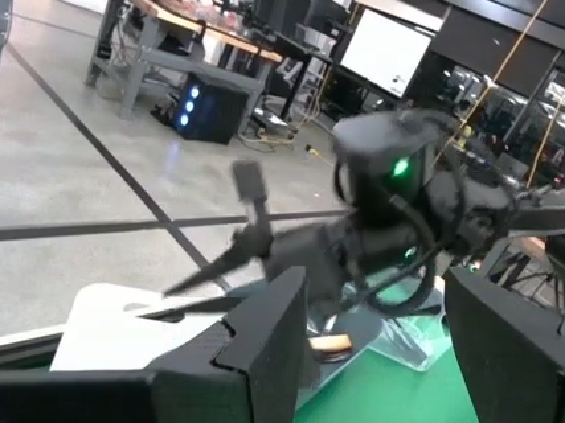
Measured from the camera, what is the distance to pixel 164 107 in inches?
144.41

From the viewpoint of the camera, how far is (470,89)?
4.602 meters

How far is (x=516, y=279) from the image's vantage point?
8.963 feet

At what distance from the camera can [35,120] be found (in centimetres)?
278.3

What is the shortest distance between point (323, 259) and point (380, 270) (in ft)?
0.172

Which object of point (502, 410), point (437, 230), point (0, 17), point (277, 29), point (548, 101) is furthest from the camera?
point (548, 101)

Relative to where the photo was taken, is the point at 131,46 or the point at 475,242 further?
the point at 131,46

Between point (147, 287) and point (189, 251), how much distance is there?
38.7cm

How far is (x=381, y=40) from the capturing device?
15.593 ft

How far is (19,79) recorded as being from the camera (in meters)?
3.218

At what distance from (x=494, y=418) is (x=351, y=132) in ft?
0.811

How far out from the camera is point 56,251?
1838mm

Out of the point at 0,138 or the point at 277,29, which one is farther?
the point at 277,29

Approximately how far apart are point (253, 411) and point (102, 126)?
335.8cm

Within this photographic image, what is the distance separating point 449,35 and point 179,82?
10.408 feet

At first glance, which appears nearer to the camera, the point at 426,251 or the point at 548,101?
the point at 426,251

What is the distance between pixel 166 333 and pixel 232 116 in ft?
11.010

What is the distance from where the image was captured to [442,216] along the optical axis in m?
0.327

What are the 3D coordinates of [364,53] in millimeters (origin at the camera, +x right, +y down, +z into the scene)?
(947, -1812, 4826)

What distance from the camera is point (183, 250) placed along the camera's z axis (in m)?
2.189

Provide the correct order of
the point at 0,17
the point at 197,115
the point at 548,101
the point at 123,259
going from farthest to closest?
the point at 548,101 → the point at 197,115 → the point at 0,17 → the point at 123,259

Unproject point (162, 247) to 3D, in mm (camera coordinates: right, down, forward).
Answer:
(-566, 174, 2143)

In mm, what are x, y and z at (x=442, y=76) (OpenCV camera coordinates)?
(1848, -1567, 4745)
